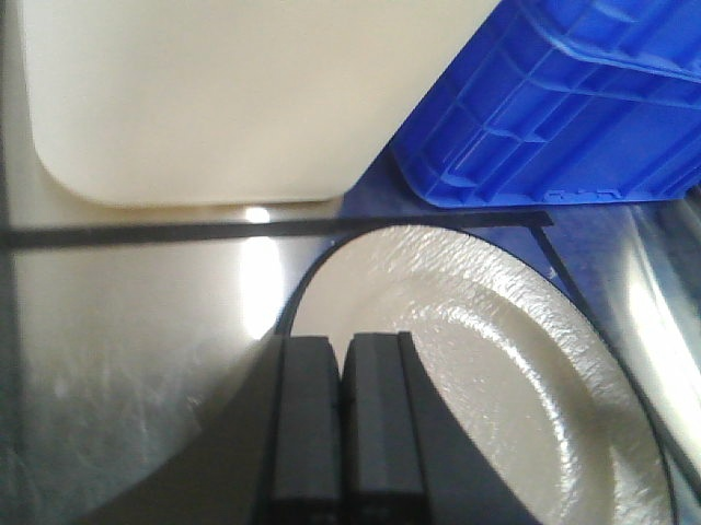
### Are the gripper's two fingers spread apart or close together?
Close together

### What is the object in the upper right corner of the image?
A blue plastic crate

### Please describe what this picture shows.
A dark two-fingered gripper is positioned over a pale, dark-rimmed plate on a shiny metallic surface marked with dark strips, with a white container and a blue plastic crate behind it.

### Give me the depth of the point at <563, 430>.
It's roughly 31.4 centimetres from the lens.

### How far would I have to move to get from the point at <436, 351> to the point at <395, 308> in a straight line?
approx 3.4 centimetres

